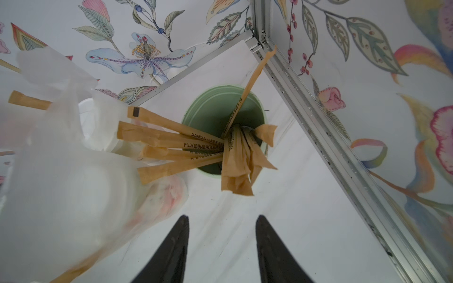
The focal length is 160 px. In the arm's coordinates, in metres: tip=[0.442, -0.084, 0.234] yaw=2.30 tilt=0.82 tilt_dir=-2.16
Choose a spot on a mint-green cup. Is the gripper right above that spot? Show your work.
Mint-green cup: at (208, 113)
Where the gripper would land: (252, 203)
Error right in the image ~ -0.048 m
Error up in the image ~ 0.121 m
Image right, in the arm's axes = (cos(yaw), sin(yaw)) = (cos(2.30), sin(2.30)) = (-0.666, 0.746)
Image up, in the arm's axes = (-sin(yaw), cos(yaw)) = (-0.746, -0.666)
Move = error right * image right + error up * image up = -0.048 * (-0.666, 0.746) + 0.121 * (-0.746, -0.666) = (-0.058, -0.116) m
Target = tip + move = (0.442, -0.084) + (-0.058, -0.116) = (0.384, -0.200) m
Length of the move = sqrt((-0.058)**2 + (-0.116)**2) = 0.130 m
Lined up (within 0.02 m)? 0.130 >= 0.02, so no
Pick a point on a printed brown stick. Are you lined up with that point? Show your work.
Printed brown stick: at (139, 113)
Where the gripper would land: (252, 203)
Error right in the image ~ -0.089 m
Error up in the image ~ 0.086 m
Image right, in the arm's axes = (cos(yaw), sin(yaw)) = (cos(2.30), sin(2.30)) = (-0.666, 0.746)
Image up, in the arm's axes = (-sin(yaw), cos(yaw)) = (-0.746, -0.666)
Move = error right * image right + error up * image up = -0.089 * (-0.666, 0.746) + 0.086 * (-0.746, -0.666) = (-0.005, -0.124) m
Target = tip + move = (0.442, -0.084) + (-0.005, -0.124) = (0.437, -0.208) m
Length of the move = sqrt((-0.005)**2 + (-0.124)**2) = 0.124 m
Lined up (within 0.02 m)? 0.124 >= 0.02, so no
